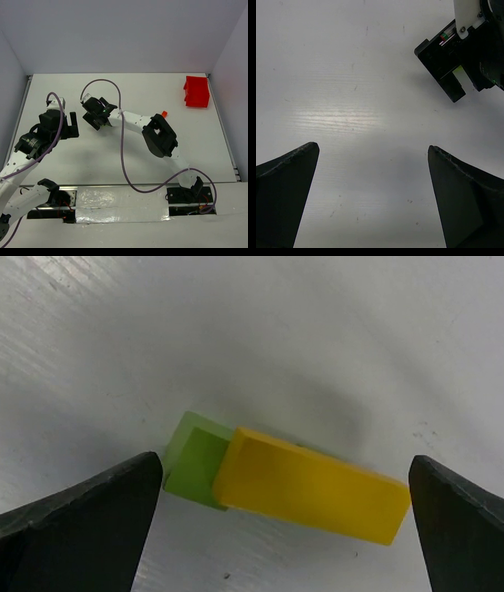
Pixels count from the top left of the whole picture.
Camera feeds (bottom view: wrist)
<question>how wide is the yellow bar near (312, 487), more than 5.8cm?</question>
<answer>no</answer>
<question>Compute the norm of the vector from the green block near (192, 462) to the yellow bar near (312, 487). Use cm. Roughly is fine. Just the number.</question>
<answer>4</answer>
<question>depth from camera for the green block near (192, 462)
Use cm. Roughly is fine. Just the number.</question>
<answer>15</answer>
